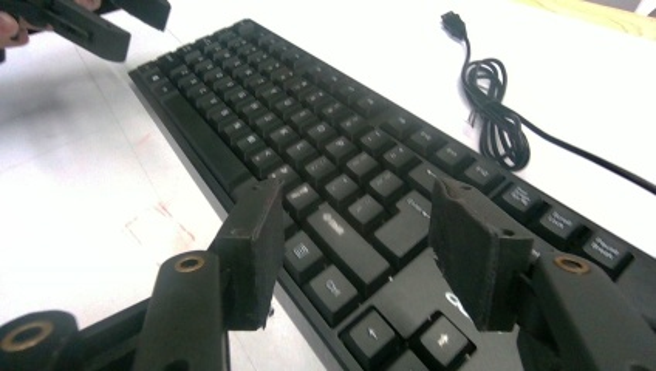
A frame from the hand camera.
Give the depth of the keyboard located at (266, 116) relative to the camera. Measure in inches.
8.8 in or so.
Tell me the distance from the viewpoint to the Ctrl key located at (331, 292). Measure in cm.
Looks like 14.3 cm.
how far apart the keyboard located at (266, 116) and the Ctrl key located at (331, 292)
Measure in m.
It's about 0.128 m.
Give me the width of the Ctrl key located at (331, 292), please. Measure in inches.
I'd estimate 0.8 in.
